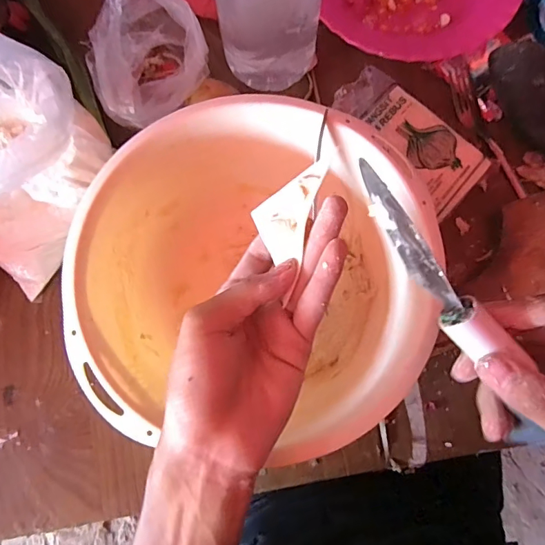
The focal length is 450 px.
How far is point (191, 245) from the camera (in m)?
0.295
